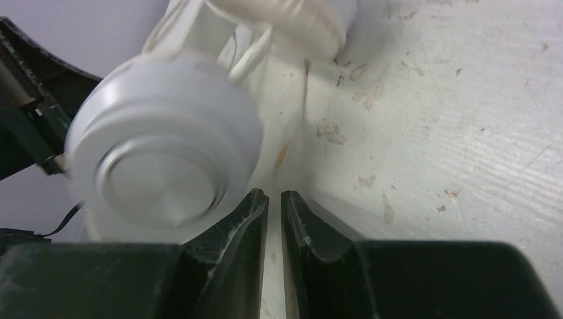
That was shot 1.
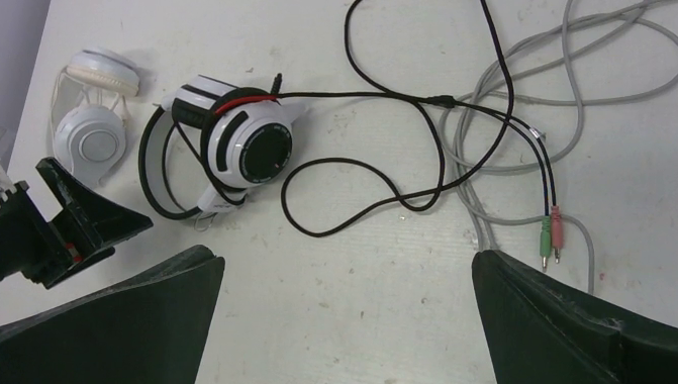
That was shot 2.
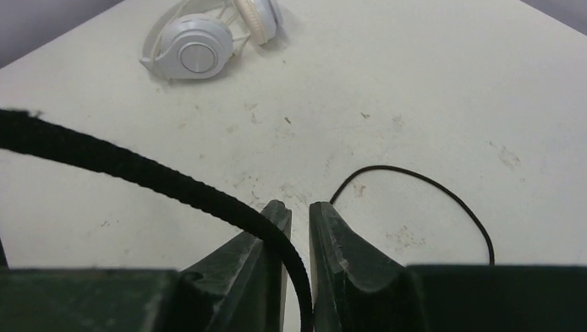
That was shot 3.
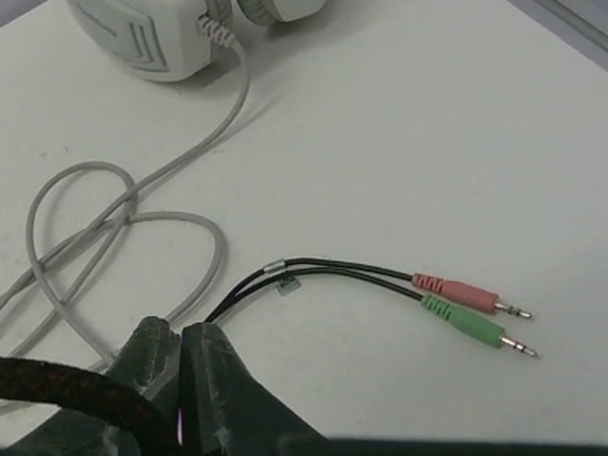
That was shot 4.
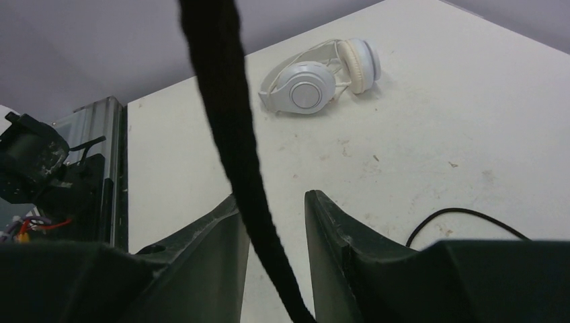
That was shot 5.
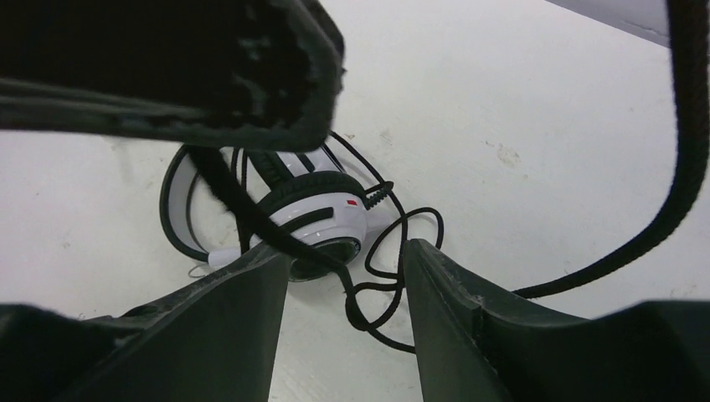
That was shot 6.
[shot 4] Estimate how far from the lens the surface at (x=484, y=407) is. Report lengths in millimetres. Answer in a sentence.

As far as I can tell, the surface at (x=484, y=407) is 267 millimeters from the camera.

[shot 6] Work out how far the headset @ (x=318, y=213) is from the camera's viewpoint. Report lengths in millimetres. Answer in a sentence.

The headset @ (x=318, y=213) is at a depth of 257 millimeters.

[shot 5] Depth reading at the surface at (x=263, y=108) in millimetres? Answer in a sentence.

The z-distance from the camera to the surface at (x=263, y=108) is 510 millimeters.

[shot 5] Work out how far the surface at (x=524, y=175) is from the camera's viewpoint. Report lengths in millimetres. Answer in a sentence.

From the lens, the surface at (x=524, y=175) is about 331 millimeters away.

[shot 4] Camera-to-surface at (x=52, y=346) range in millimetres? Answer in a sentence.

The distance from the camera to the surface at (x=52, y=346) is 320 millimeters.

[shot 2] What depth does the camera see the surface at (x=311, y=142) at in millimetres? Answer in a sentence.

The surface at (x=311, y=142) sits 490 millimeters from the camera.

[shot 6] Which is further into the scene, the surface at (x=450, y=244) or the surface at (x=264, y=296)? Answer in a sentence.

Out of the surface at (x=450, y=244) and the surface at (x=264, y=296), the one further from the camera is the surface at (x=450, y=244).

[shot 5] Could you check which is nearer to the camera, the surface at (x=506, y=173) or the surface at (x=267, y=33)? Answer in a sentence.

For the surface at (x=506, y=173) versus the surface at (x=267, y=33), closer to the camera is the surface at (x=506, y=173).

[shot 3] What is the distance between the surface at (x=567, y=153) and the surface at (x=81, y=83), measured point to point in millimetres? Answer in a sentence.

The distance from the surface at (x=567, y=153) to the surface at (x=81, y=83) is 625 millimeters.

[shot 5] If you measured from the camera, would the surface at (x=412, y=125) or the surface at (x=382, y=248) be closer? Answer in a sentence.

For the surface at (x=412, y=125) versus the surface at (x=382, y=248), closer to the camera is the surface at (x=382, y=248).

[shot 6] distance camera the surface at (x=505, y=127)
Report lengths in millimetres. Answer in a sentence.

The depth of the surface at (x=505, y=127) is 368 millimeters.

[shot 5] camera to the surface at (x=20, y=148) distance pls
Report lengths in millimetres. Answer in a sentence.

Looking through the camera, the surface at (x=20, y=148) is about 332 millimeters away.

